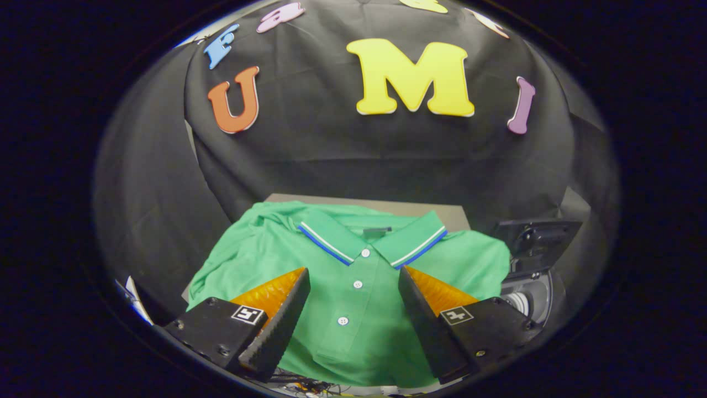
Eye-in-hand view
Can you tell how far the green polo shirt near (353, 309) is from the camera in cm? Leave out the unit. -> 12.6
If you stretched a string from the green polo shirt near (353, 309) straight to the table near (442, 213), how long would it be in cm? Leave out the unit. -> 21.0
In this picture, how far from the camera is the point at (450, 218) in cm? Leave out the unit. -> 24.7
